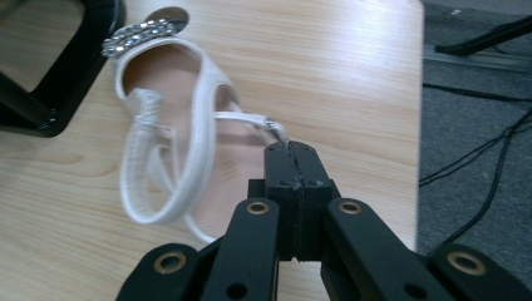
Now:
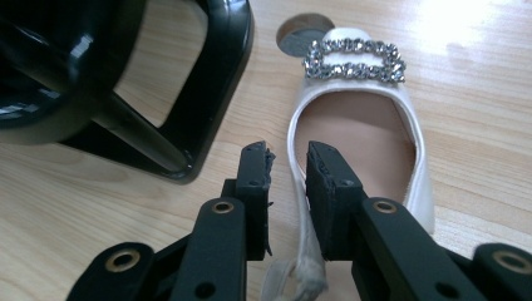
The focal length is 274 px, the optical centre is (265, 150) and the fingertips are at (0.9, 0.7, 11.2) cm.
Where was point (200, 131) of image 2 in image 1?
[66, 93]
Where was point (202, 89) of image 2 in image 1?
[71, 63]
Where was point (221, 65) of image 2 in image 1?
[89, 45]
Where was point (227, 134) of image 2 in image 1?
[94, 97]
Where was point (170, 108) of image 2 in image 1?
[40, 79]
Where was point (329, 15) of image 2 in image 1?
[186, 7]
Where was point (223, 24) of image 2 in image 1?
[96, 16]
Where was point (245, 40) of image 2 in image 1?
[112, 27]
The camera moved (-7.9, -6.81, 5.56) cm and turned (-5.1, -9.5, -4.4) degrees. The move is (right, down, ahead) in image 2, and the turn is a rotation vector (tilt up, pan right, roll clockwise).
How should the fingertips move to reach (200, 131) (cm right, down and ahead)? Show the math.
In image 1: (66, 93)
Lens distortion: small
With the camera's turn undone = (66, 93) rotated by (5.1, 9.5, 4.4) degrees = (130, 61)
Parallax in x = 130 - 200 = -70 px
Pixels from centre = 130 - 265 = -135 px
Depth = (focal length * move right - pixels from centre * move ahead) / parallax = (274 * (-7.9) - (-135) * 5.56) / (-70) = (-2164.6 - (-750.6)) / (-70) = -1414 / (-70) = 20.2 cm
Right of the camera = (x - centre x) * depth / focal length = (200 - 265) * 20.2 / 274 = -4.8 cm
Down from the camera = (y - centre y) * depth / focal length = (131 - 150) * 20.2 / 274 = -1.4 cm
From the fingertips = (right, down, depth) - fingertips = (-4.8, -1.4, 20.2) - (0.9, 0.7, 11.2) = (-5.7, -2.1, 9.0) cm
If I closed now, would that point be between the fingertips? no
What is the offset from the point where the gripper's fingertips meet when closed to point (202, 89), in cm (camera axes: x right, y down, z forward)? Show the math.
In image 1: (71, 63)
Lens distortion: small
With the camera's turn undone = (71, 63) rotated by (5.1, 9.5, 4.4) degrees = (135, 33)
Parallax in x = 135 - 202 = -67 px
Pixels from centre = 135 - 265 = -130 px
Depth = (focal length * move right - pixels from centre * move ahead) / parallax = (274 * (-7.9) - (-130) * 5.56) / (-67) = (-2164.6 - (-722.8)) / (-67) = -1441.8 / (-67) = 21.5 cm
Right of the camera = (x - centre x) * depth / focal length = (202 - 265) * 21.5 / 274 = -4.9 cm
Down from the camera = (y - centre y) * depth / focal length = (89 - 150) * 21.5 / 274 = -4.8 cm
From the fingertips = (right, down, depth) - fingertips = (-4.9, -4.8, 21.5) - (0.9, 0.7, 11.2) = (-5.8, -5.5, 10.3) cm
If I closed now, would that point be between the fingertips? no
